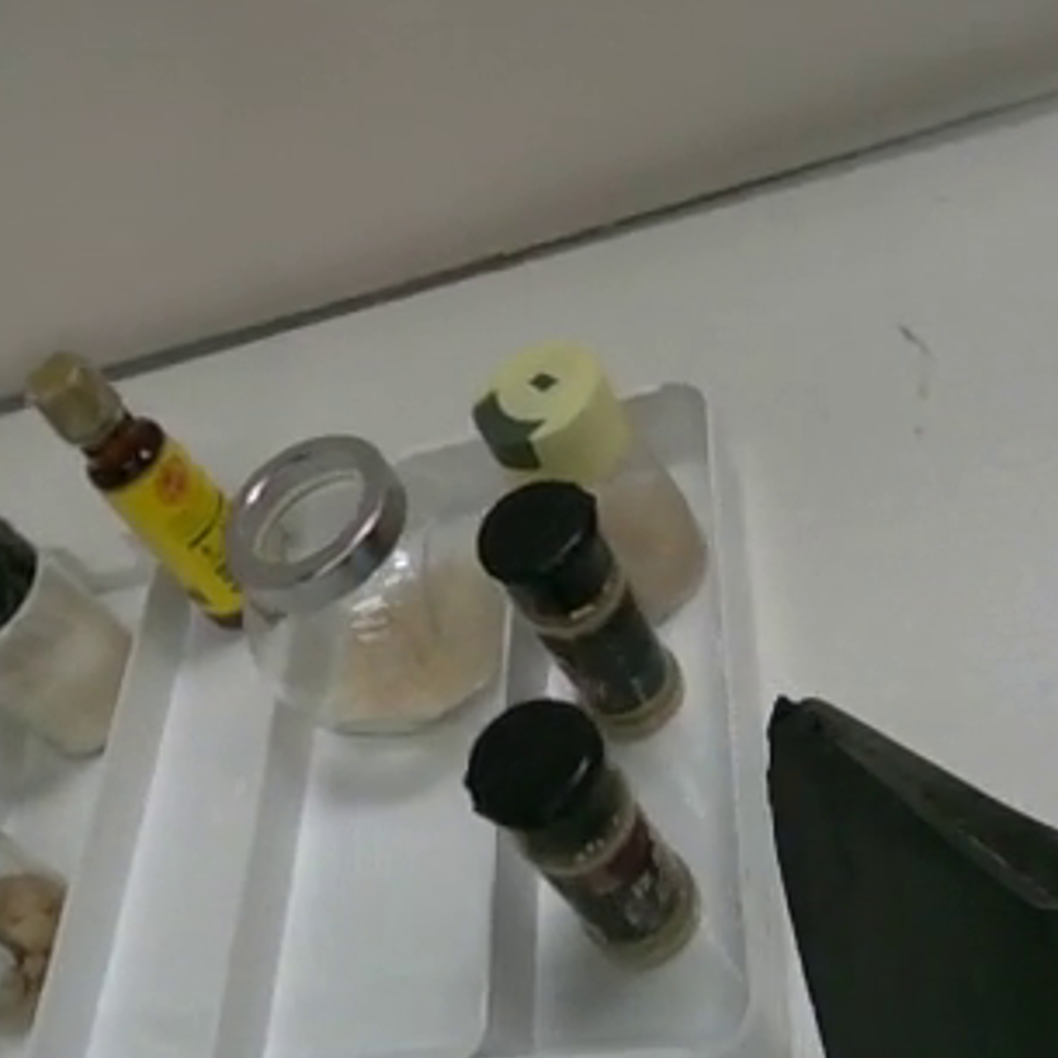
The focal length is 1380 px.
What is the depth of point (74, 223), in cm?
74.0
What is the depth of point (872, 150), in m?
0.654
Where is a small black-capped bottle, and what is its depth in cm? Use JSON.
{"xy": [539, 546], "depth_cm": 42.9}
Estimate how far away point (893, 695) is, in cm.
46.5
